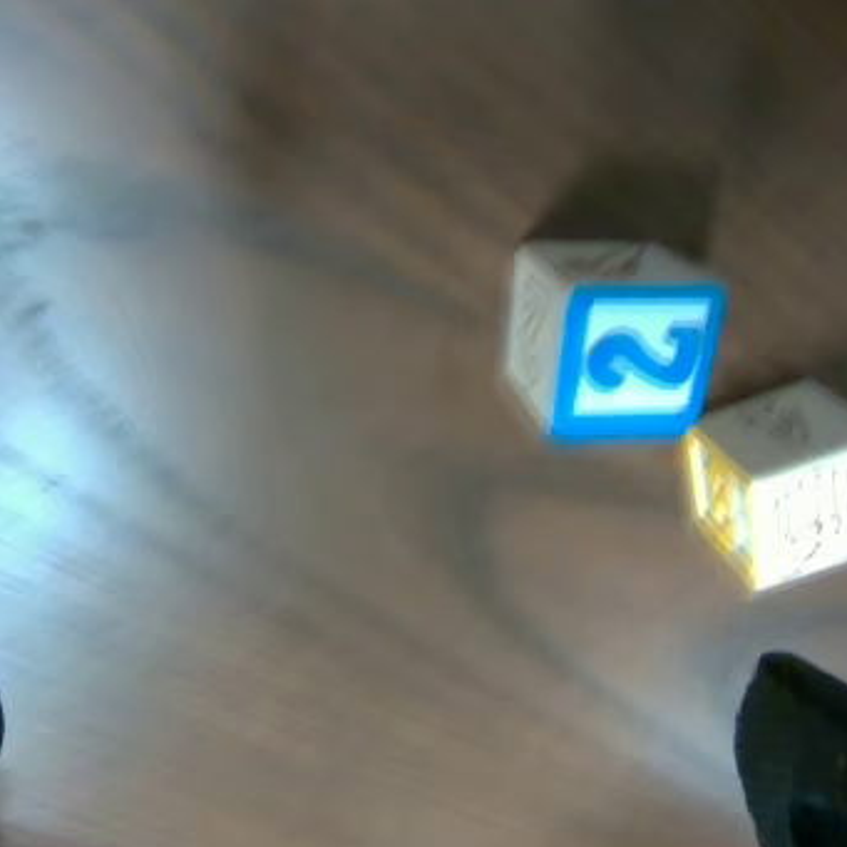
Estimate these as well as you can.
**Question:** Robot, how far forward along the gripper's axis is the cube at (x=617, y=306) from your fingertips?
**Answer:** Around 59 mm forward.

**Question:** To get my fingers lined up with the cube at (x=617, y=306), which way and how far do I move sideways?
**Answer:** 44 mm right, approximately.

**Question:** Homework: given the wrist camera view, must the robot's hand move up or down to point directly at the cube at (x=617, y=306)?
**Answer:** Up from the camera's view.

